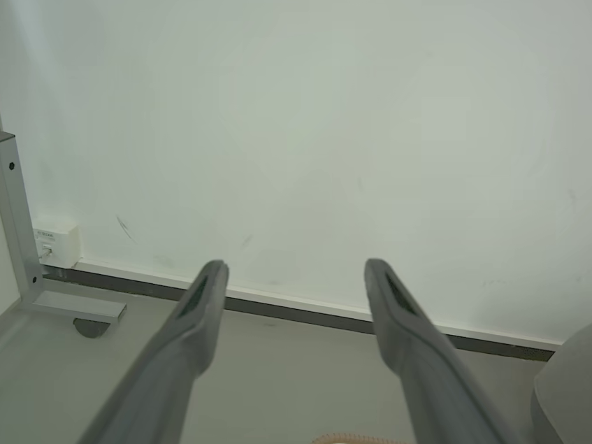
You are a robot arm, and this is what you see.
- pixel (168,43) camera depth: 0.569 m
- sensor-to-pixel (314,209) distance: 0.692 m
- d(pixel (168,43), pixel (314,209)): 0.388 m
